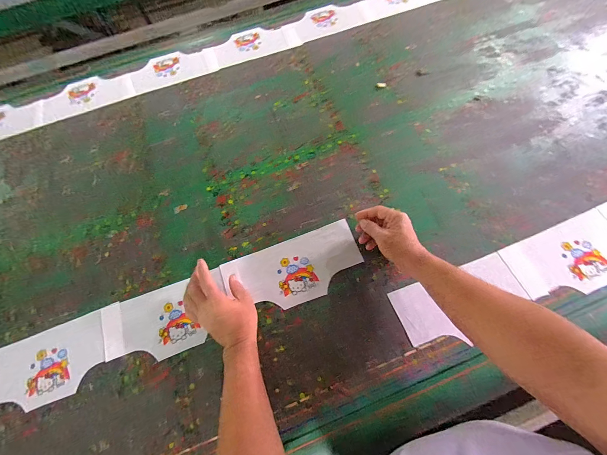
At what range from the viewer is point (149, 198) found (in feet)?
2.148

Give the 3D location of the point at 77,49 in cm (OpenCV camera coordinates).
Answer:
(-72.7, -57.1, 89.9)

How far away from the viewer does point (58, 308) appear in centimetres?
56.5

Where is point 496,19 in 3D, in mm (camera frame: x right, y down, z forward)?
(565, -608, 814)

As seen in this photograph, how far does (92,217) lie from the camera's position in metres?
0.637

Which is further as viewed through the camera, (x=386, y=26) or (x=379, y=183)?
(x=386, y=26)

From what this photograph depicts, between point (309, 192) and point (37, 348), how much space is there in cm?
62.3

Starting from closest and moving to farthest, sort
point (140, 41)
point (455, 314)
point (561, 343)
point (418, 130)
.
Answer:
1. point (561, 343)
2. point (455, 314)
3. point (418, 130)
4. point (140, 41)

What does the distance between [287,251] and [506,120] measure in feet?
2.067

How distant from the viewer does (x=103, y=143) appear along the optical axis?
71.9cm

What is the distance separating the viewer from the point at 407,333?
0.508 meters

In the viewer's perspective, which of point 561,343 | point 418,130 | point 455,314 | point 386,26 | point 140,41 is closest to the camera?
point 561,343

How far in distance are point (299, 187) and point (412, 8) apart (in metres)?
0.706

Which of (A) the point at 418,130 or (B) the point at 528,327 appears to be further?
(A) the point at 418,130

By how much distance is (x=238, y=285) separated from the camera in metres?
0.528

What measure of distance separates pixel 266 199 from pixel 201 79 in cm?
44.6

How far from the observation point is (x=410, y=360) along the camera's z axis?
0.488 meters

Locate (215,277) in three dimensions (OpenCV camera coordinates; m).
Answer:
(-0.181, 0.102, 0.562)

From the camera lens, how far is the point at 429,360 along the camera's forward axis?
48.5 cm

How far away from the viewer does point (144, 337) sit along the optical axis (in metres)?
0.528

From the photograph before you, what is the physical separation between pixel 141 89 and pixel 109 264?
49.8 centimetres

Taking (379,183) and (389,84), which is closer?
(379,183)

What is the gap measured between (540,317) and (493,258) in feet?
0.726
